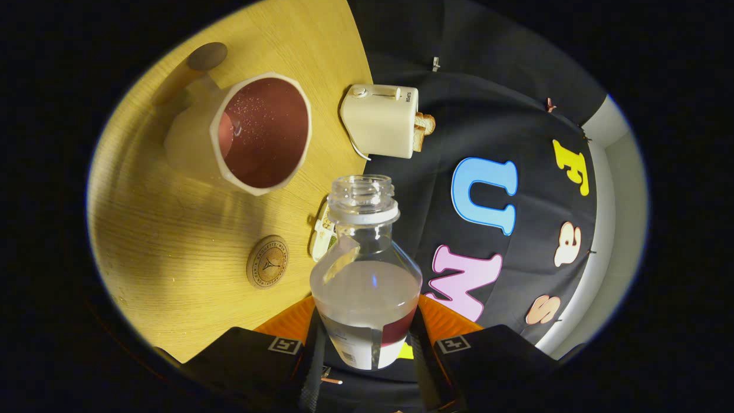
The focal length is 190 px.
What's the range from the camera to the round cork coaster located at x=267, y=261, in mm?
The depth is 242 mm.
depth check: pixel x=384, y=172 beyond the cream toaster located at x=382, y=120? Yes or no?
yes
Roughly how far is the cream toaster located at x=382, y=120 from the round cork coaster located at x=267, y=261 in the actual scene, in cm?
Best guess: 35.2 cm.
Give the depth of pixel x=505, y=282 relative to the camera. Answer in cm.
Estimated at 56.0 cm.
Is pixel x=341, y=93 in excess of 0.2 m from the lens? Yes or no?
yes
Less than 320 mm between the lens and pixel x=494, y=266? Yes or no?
no
